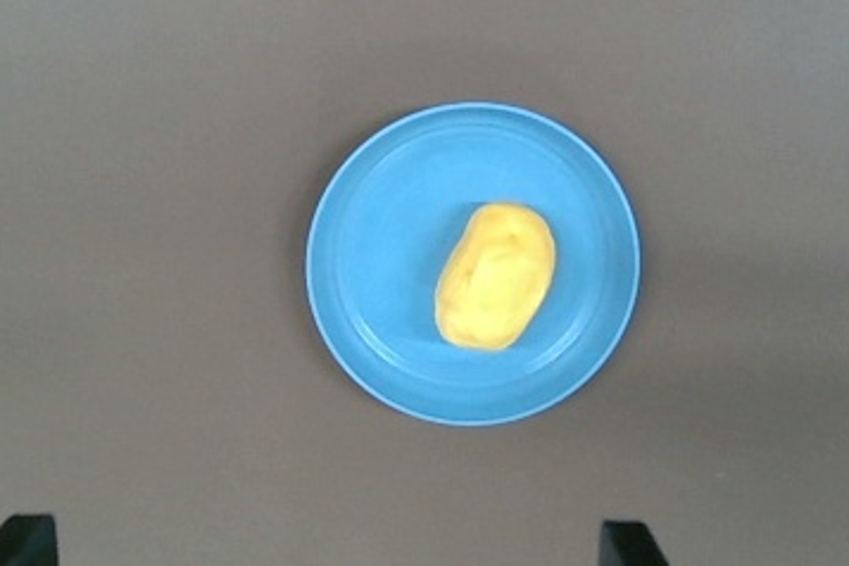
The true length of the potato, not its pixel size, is 3 inches.
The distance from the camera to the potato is 21 inches.
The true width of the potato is 2 inches.
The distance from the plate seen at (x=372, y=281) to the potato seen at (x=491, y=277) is 3 inches.
